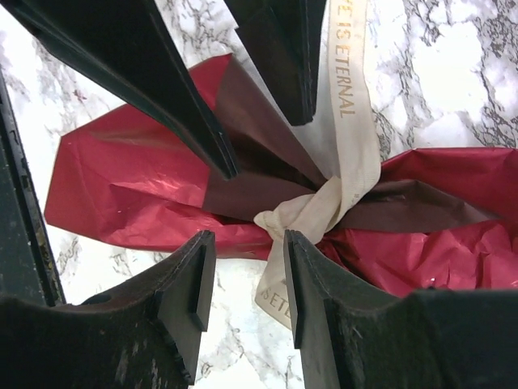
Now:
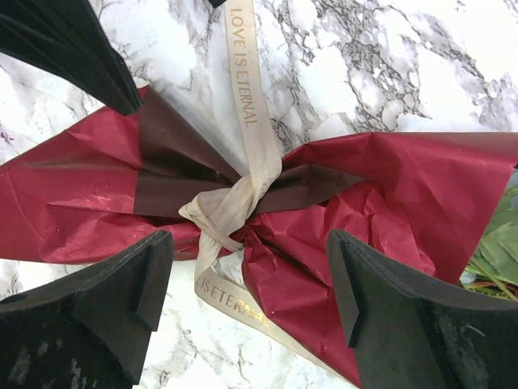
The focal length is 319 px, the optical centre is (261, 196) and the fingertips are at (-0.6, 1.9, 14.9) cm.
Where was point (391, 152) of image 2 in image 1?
out of view
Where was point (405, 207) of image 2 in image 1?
out of view
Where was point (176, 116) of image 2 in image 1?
[258, 95]
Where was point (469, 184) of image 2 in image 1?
out of view
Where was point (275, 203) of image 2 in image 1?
[364, 219]
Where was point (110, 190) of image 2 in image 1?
[178, 177]
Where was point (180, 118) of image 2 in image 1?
[262, 98]
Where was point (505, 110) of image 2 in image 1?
out of view
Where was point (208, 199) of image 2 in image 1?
[288, 209]
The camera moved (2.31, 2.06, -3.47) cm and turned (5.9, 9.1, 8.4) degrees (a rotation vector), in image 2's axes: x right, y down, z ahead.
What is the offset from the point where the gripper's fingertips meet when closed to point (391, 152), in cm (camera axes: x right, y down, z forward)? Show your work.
Same point in image 1: out of view, so can't triangulate
Depth ≈ 20.9 cm
Right of the camera = (x - centre x) * depth / focal length = (391 - 261) * 20.9 / 319 = 8.5 cm
Down from the camera = (y - centre y) * depth / focal length = (152 - 196) * 20.9 / 319 = -2.9 cm
From the fingertips = (right, down, depth) - fingertips = (8.5, -2.9, 20.9) - (-0.6, 1.9, 14.9) = (9.1, -4.8, 6.0) cm
Is that point where the fingertips would close? no
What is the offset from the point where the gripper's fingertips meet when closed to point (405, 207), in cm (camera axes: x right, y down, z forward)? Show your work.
Same point in image 1: out of view, so can't triangulate
Depth ≈ 20.8 cm
Right of the camera = (x - centre x) * depth / focal length = (405 - 261) * 20.8 / 319 = 9.4 cm
Down from the camera = (y - centre y) * depth / focal length = (207 - 196) * 20.8 / 319 = 0.7 cm
From the fingertips = (right, down, depth) - fingertips = (9.4, 0.7, 20.8) - (-0.6, 1.9, 14.9) = (10.0, -1.2, 5.9) cm
Is that point where the fingertips would close? no
